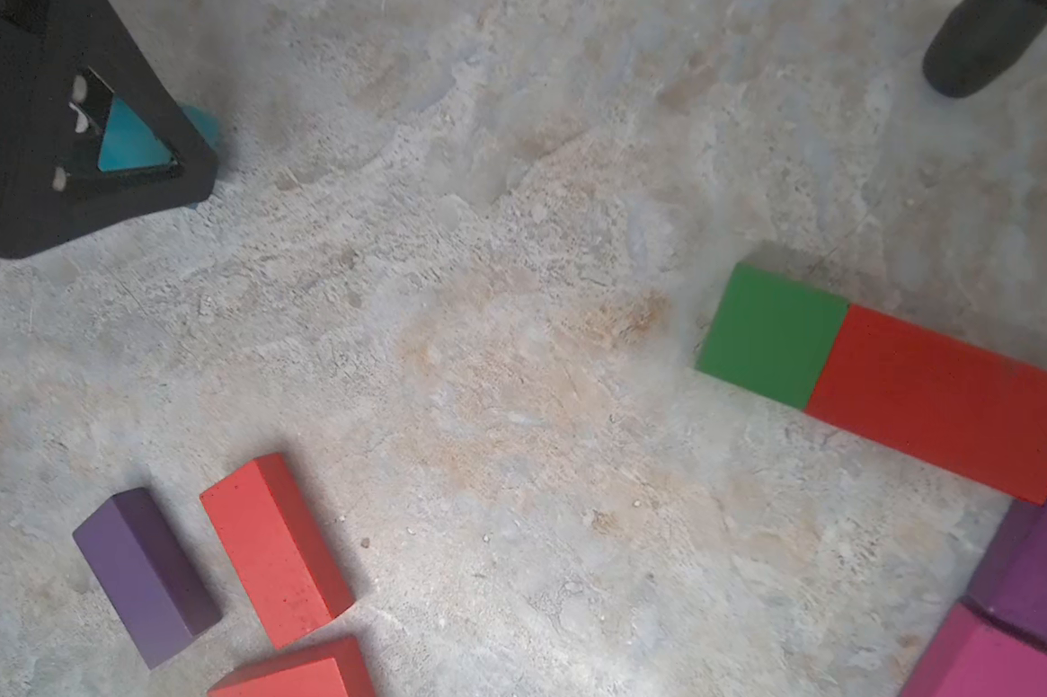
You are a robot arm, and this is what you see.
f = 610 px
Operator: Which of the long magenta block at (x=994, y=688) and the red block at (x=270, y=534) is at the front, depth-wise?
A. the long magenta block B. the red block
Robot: A. the long magenta block
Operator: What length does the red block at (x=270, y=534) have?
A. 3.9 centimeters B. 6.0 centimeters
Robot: B. 6.0 centimeters
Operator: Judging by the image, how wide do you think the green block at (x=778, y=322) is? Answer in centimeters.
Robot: 3.1 centimeters
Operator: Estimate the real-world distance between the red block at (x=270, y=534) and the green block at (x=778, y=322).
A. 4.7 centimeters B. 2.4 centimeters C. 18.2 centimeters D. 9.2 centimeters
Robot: C. 18.2 centimeters
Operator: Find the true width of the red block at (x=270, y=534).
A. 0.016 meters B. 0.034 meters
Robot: B. 0.034 meters
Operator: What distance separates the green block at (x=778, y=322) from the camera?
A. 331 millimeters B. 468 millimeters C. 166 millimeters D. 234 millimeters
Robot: C. 166 millimeters
